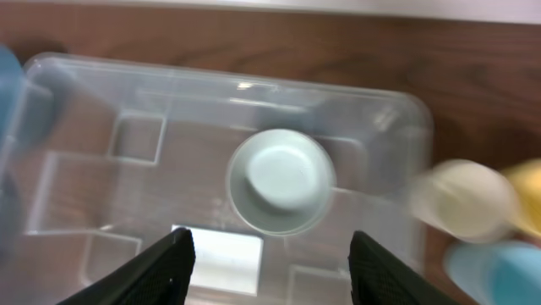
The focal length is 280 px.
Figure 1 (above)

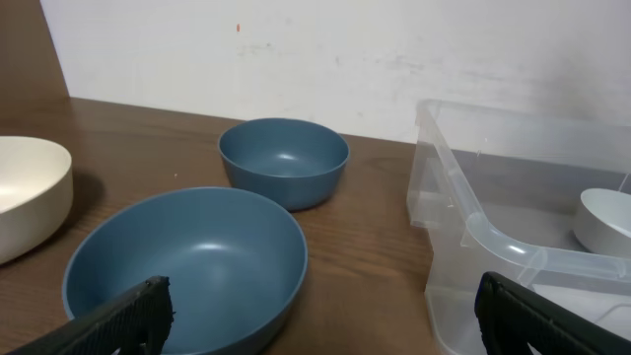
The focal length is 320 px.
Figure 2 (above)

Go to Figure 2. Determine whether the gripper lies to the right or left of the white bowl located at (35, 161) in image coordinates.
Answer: right
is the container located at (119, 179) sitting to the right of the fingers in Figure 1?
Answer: no
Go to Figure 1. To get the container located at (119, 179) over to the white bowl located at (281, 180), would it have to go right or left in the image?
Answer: right
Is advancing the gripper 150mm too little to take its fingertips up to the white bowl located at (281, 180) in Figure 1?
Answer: yes
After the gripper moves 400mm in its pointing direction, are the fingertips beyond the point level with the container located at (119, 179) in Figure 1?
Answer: yes
